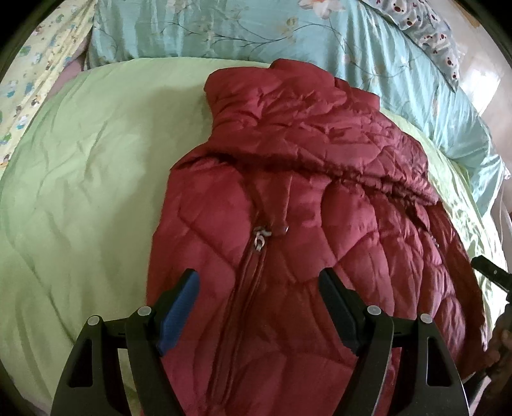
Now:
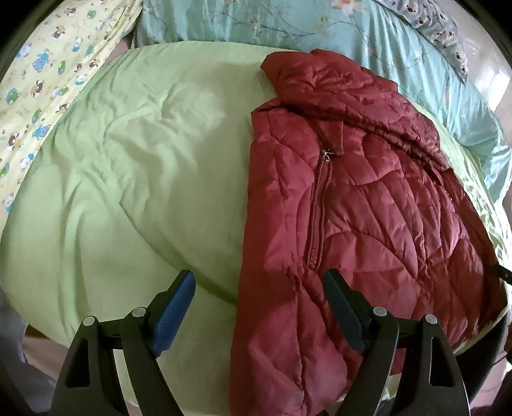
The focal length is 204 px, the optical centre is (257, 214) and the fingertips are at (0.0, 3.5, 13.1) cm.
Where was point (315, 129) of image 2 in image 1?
[250, 191]
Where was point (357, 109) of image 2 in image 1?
[316, 151]
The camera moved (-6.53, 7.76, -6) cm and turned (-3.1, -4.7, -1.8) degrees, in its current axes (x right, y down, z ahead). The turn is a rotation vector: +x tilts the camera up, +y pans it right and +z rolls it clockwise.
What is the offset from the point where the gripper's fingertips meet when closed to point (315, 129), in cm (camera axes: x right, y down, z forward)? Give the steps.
Match in image 1: (250, 191)
Lens distortion: too large to triangulate
Depth by eye: about 22.6 cm
Right of the camera: about 7.1 cm
Down from the camera: about -10.4 cm
From the fingertips = (right, down, depth) - fingertips = (7.1, -10.4, 22.6) - (0.0, 3.5, 13.1) = (7.1, -13.9, 9.5) cm
If I closed now, would that point be between the fingertips? no
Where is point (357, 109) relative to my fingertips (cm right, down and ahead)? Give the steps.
Match in image 1: (316, 151)
Lens distortion: too large to triangulate
Depth by eye: about 22.9 cm
Right of the camera: about 13.9 cm
Down from the camera: about -14.6 cm
From the fingertips = (right, down, depth) - fingertips = (13.9, -14.6, 22.9) - (0.0, 3.5, 13.1) = (13.9, -18.1, 9.8) cm
If I closed now, would that point be between the fingertips? no
